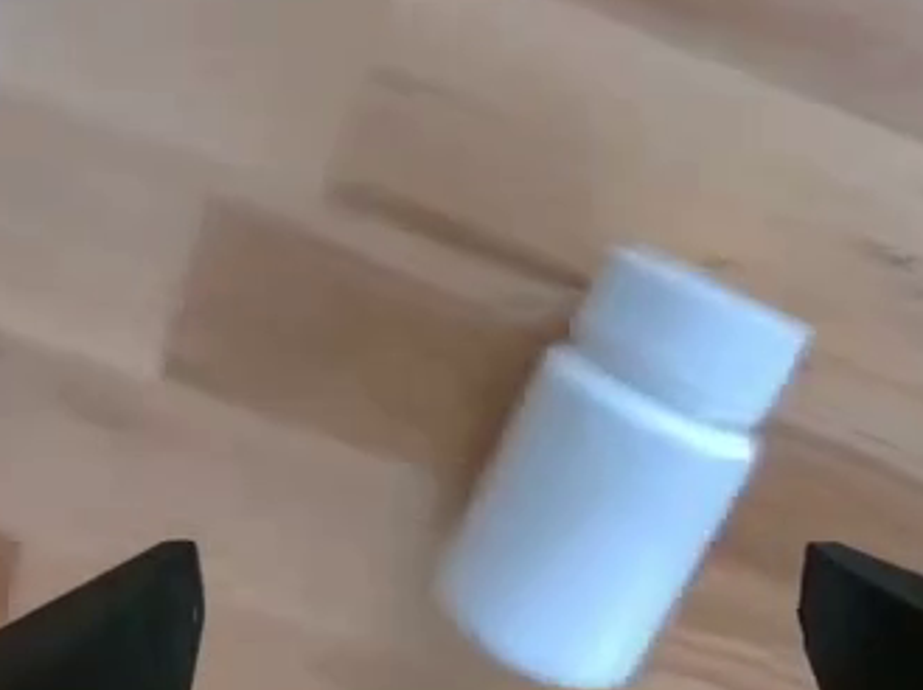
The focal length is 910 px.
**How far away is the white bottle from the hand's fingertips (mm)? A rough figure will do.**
42

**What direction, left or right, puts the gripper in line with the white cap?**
right

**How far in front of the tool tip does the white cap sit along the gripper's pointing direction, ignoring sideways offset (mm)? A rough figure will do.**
39

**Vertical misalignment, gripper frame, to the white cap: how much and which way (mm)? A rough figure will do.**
up 17

